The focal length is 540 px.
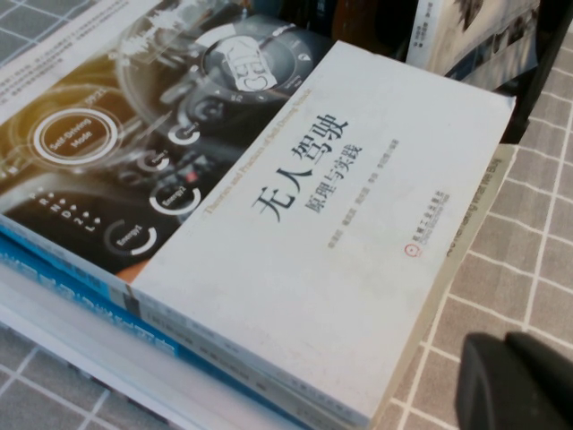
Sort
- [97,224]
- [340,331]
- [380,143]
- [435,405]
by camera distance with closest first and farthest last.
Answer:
[340,331] < [97,224] < [380,143] < [435,405]

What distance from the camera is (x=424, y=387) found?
29.8 centimetres

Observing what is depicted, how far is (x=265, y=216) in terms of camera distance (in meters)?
0.235

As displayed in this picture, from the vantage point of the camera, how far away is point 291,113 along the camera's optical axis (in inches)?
10.79

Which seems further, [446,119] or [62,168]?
[446,119]

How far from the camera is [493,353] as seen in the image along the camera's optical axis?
0.103 meters

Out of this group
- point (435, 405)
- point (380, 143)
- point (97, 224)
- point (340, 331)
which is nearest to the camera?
point (340, 331)

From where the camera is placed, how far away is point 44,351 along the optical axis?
29.5cm

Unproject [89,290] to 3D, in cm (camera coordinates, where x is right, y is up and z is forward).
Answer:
(-8.6, -2.8, 24.2)

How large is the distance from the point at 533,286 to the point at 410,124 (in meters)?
0.146

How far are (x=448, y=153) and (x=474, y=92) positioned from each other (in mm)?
48

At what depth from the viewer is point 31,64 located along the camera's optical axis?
28.5cm

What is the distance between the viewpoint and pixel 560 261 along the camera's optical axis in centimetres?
35.6

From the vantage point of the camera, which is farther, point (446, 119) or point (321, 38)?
point (321, 38)

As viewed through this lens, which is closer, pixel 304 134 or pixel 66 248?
pixel 66 248

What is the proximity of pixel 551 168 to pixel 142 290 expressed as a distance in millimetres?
328

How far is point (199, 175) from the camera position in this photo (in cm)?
24.7

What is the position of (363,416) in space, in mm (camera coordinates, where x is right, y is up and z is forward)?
(27, -65, 186)

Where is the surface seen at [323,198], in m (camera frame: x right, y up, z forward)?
(0.017, 0.013, 0.242)

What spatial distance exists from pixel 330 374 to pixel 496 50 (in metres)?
0.339

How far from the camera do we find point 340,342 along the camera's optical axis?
0.662ft

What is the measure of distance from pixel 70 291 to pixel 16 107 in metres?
0.095

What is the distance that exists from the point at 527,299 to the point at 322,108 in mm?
177
